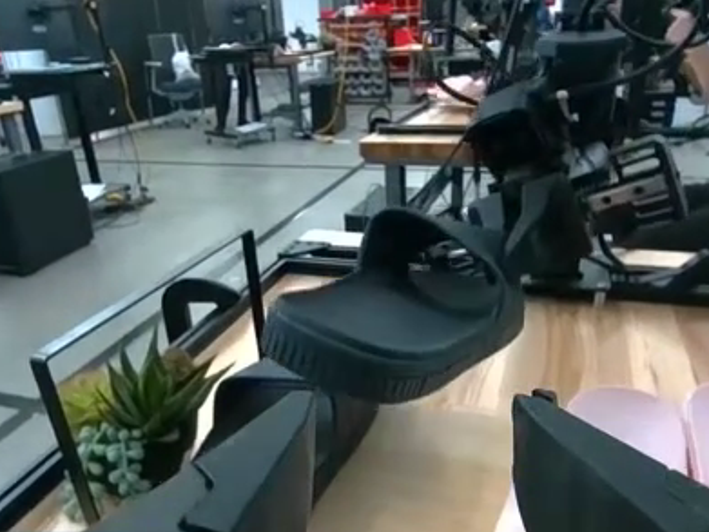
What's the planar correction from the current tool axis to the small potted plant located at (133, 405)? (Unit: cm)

17 left; 14 down

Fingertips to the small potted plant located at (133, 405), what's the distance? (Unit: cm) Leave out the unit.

34

